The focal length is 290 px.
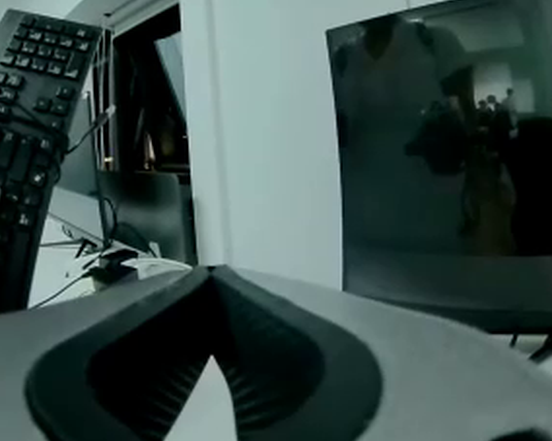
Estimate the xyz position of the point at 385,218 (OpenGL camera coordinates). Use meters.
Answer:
(0.135, -0.001, -0.371)

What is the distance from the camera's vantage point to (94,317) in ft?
0.231

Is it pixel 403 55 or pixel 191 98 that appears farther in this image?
pixel 191 98

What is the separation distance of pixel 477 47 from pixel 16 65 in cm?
49.3

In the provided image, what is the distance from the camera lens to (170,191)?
712 mm

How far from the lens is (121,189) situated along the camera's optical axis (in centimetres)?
82.1

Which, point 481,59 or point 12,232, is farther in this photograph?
point 481,59

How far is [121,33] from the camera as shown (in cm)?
108.3

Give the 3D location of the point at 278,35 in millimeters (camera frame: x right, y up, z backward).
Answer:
(21, 400, -562)

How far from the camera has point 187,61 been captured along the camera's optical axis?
67.4 centimetres

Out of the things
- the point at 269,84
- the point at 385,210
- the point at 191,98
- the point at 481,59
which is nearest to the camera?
the point at 481,59

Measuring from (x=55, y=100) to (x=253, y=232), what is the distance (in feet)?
1.855

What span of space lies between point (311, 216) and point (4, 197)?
55.7 cm

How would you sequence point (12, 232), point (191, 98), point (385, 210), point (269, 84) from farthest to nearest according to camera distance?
point (191, 98) > point (269, 84) > point (385, 210) > point (12, 232)

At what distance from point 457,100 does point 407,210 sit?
138 millimetres

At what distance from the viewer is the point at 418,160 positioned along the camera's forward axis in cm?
33.1

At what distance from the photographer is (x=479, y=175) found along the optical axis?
0.996 feet

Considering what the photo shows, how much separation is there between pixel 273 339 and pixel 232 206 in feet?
2.206

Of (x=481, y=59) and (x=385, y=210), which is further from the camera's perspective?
(x=385, y=210)

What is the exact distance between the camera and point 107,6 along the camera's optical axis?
38.09 inches

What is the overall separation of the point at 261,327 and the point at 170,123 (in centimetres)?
164.6

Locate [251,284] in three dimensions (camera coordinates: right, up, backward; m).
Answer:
(-0.008, -0.023, -0.110)

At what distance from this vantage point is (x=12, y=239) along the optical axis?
0.197 metres
